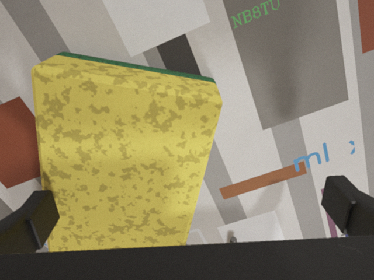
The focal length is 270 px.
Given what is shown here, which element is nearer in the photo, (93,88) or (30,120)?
(93,88)

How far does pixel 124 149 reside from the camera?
104 mm

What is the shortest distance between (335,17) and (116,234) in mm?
131

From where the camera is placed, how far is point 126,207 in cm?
11.9

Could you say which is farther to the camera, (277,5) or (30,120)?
(30,120)

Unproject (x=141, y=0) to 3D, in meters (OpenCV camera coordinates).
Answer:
(-0.017, -0.052, 0.102)

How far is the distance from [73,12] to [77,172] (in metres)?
0.062

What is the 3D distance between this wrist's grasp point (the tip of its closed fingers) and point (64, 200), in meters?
0.054

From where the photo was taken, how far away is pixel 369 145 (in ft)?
0.440

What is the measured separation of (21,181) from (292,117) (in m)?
0.140

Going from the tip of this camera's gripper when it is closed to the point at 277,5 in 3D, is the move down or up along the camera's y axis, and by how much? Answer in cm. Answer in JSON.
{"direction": "up", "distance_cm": 7.5}

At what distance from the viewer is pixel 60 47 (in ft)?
0.359

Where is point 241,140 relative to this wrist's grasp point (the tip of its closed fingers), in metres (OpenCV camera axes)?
(0.025, -0.023, 0.021)

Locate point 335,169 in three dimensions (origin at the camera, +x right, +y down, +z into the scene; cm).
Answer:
(7.7, 1.5, 14.1)

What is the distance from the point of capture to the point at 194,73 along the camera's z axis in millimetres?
115

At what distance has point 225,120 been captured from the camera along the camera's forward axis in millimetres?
126

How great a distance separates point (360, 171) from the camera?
142 mm

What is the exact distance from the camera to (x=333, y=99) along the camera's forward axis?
0.122 m

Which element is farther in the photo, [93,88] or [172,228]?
[172,228]

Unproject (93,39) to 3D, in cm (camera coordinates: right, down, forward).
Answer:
(-3.7, -4.0, 10.8)

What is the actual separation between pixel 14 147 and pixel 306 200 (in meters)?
0.155

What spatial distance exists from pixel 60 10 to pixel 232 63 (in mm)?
70

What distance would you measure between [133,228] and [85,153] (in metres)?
0.044

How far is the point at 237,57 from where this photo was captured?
112mm

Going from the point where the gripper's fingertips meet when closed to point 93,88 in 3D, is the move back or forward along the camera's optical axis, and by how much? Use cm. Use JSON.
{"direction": "back", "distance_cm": 1.8}
